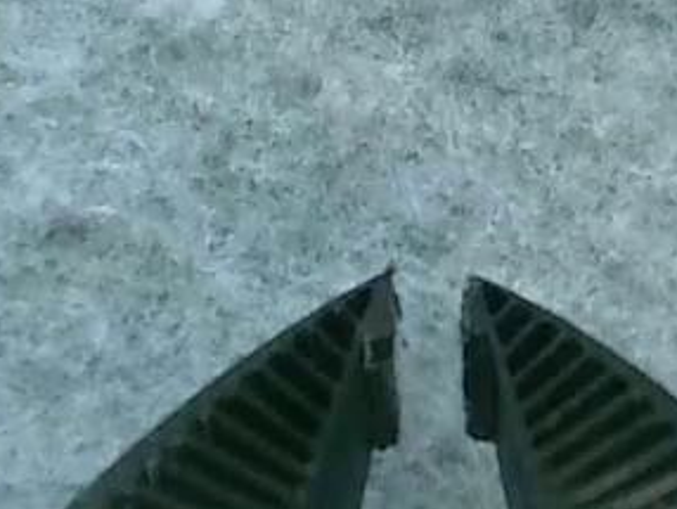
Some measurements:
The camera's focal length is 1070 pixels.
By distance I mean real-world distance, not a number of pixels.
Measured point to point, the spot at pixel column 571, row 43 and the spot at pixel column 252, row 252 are 1.9 inches apart.
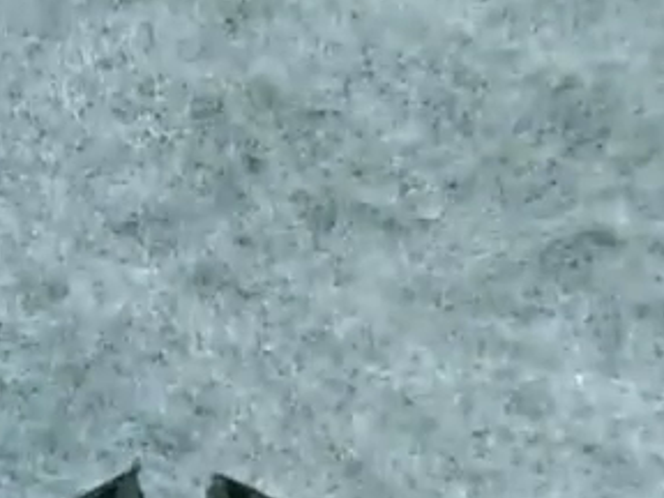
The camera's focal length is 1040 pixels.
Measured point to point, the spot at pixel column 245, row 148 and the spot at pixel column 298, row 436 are 1.5 inches apart.
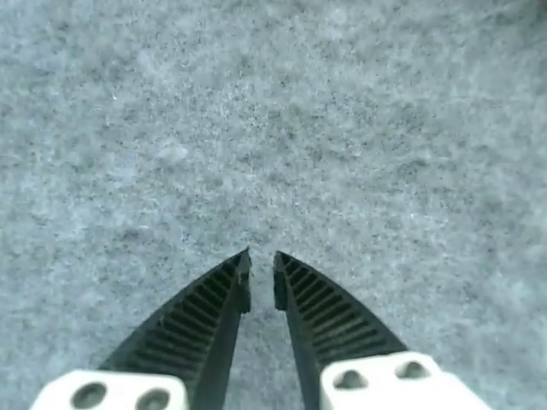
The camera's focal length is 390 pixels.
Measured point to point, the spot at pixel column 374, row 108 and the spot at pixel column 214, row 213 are 2.6 inches apart.
